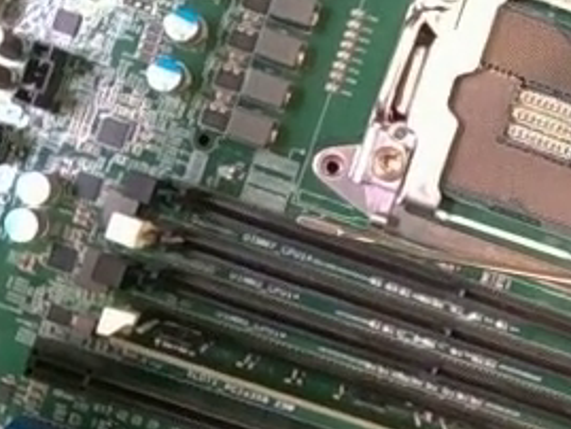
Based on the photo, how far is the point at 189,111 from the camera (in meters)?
0.214

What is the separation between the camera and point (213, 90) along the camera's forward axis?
21.3cm

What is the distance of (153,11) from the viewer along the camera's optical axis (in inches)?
8.41

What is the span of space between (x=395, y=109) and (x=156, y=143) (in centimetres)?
6.0

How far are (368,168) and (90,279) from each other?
0.074 metres

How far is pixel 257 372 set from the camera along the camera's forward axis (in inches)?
8.18

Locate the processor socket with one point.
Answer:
(544, 122)

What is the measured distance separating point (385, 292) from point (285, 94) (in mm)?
55

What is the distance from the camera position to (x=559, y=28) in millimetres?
203

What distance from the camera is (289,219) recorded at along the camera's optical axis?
0.209 metres

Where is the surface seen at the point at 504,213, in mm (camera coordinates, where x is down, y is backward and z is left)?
(0, -206, -55)

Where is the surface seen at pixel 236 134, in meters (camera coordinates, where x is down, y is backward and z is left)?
(-0.019, -0.207, 0.011)

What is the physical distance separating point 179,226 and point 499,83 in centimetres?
8.7

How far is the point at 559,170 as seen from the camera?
8.02 inches

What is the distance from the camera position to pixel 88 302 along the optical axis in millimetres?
218
